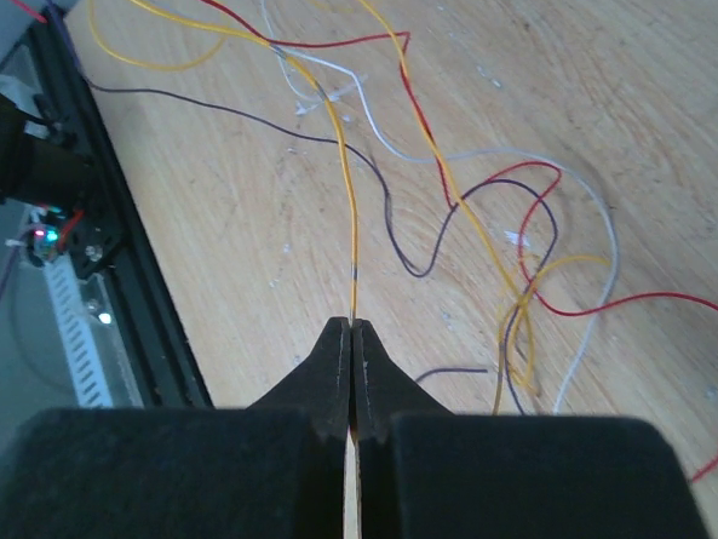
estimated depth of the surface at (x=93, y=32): 21.9 inches
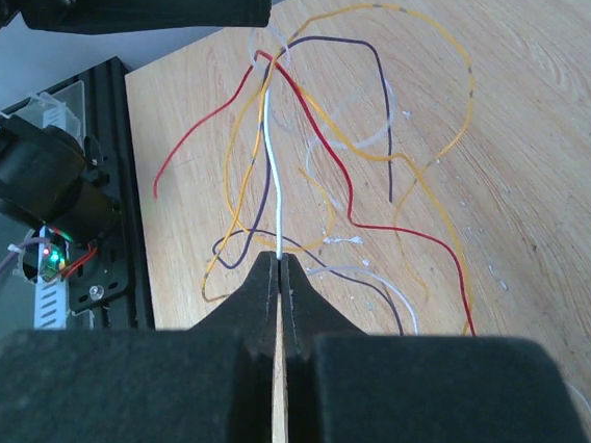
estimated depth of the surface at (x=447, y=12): 18.9 inches
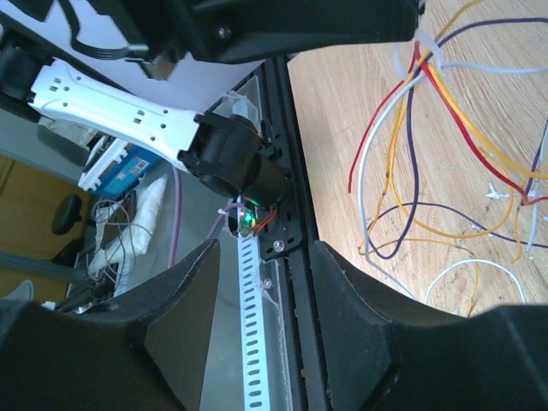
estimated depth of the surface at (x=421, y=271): 12.2 inches
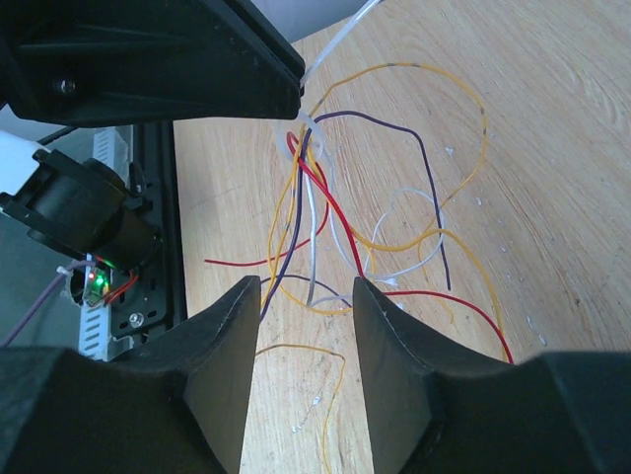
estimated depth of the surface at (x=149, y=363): 2.7 inches
